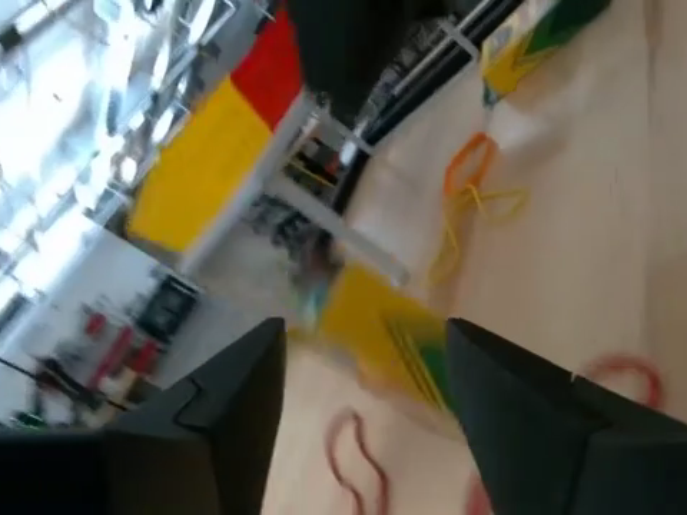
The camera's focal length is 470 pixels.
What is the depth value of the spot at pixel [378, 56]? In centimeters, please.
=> About 18.1 cm from the camera.
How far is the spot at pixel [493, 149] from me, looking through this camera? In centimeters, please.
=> The depth is 35.7 cm.
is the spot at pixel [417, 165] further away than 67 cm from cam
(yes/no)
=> no
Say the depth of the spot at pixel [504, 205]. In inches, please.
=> Close to 11.6 in.
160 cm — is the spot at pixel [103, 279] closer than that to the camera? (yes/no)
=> no
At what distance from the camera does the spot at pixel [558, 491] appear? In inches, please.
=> About 2.5 in.
